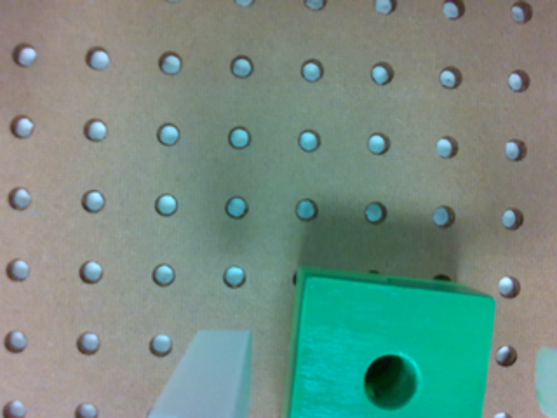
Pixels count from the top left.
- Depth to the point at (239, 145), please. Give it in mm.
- Estimated at 195 mm.
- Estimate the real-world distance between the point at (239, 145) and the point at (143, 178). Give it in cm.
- 3.6 cm
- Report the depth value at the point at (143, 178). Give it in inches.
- Roughly 7.6 in.
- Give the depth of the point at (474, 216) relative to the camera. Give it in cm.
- It's roughly 19.8 cm from the lens.
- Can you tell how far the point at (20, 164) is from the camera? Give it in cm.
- Looks like 19.0 cm.
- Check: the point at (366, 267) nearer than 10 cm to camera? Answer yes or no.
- No.
